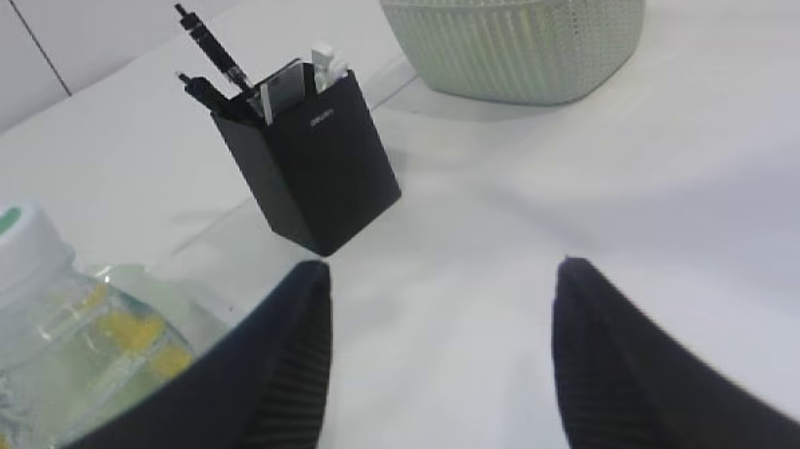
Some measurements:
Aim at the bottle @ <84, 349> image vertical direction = Down
